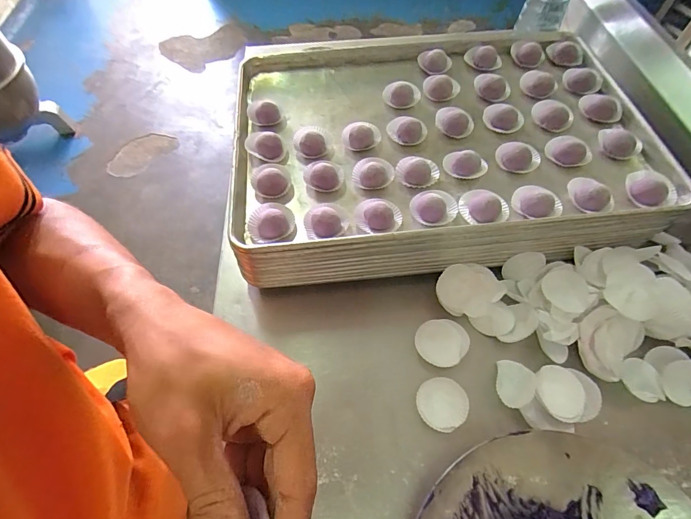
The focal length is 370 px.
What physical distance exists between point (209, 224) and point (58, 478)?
1630 mm

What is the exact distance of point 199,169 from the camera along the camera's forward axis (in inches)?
72.25

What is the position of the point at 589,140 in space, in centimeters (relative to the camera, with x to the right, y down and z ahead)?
(37.2, -18.1, 55.8)

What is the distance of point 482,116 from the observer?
600 millimetres

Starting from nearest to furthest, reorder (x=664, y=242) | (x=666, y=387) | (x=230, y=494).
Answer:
(x=230, y=494), (x=666, y=387), (x=664, y=242)

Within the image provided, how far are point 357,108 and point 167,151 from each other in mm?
1607

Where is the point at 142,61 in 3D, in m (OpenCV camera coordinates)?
(-1.211, -1.178, 2.183)

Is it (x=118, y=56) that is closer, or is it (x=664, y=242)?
(x=664, y=242)

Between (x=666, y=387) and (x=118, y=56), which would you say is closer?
(x=666, y=387)

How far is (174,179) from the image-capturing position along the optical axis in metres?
1.812

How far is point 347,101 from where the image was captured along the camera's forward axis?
620 millimetres

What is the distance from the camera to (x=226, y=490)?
149 millimetres

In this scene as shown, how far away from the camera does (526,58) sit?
0.668 metres

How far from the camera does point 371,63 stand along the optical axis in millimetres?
660

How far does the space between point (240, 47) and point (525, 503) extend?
2.458m

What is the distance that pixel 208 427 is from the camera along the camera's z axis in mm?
151

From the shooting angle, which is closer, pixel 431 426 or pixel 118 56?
pixel 431 426

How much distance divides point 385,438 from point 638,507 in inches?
10.18

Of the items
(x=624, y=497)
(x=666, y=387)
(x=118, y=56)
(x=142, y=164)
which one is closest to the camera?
(x=624, y=497)

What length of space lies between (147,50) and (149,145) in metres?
0.712

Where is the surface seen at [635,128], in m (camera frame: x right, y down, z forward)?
(0.440, -0.198, 0.555)

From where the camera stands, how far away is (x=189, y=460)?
0.483 ft

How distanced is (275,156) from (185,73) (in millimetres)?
2000
